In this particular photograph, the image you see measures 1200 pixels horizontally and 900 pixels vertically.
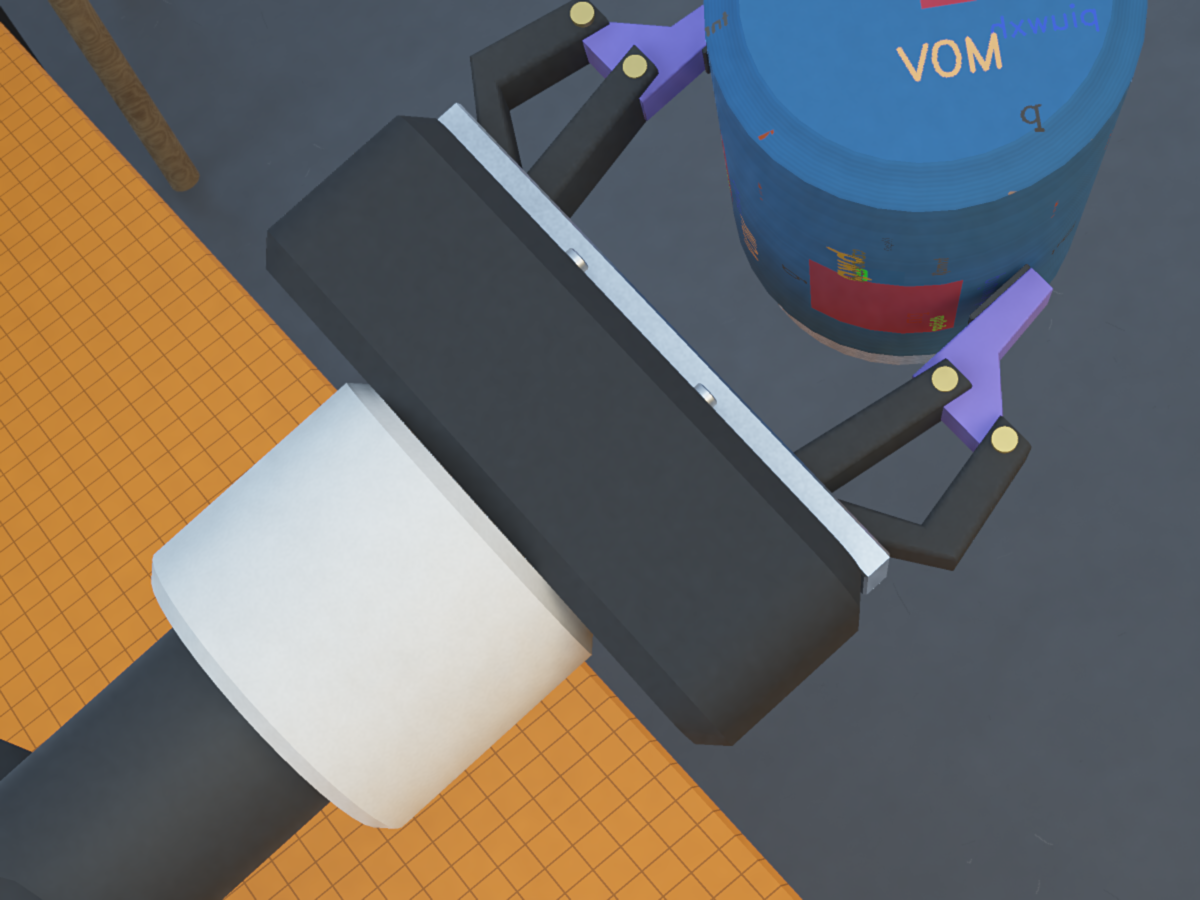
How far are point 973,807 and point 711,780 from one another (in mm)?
174

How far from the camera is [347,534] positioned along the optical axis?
334 millimetres

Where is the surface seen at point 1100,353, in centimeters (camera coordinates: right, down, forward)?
(35.9, -6.9, 142.3)

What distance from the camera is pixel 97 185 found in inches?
30.41

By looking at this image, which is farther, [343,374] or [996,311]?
[343,374]

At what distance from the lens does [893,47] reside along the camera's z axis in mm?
314

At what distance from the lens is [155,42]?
193.3 cm

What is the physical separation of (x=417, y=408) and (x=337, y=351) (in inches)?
51.21

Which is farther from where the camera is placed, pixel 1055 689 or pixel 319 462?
pixel 1055 689

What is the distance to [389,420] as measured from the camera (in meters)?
0.342

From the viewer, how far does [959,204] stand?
31.3 cm

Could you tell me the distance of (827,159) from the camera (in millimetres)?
313

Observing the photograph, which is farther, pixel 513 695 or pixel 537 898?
pixel 537 898

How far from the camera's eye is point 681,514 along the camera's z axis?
0.334 m

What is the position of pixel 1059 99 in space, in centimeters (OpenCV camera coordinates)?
(7.2, -5.5, 30.9)

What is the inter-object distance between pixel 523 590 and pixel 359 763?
0.133 ft

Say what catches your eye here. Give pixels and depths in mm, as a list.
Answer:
- jar (912, 151): 310 mm

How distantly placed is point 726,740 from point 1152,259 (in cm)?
118.7
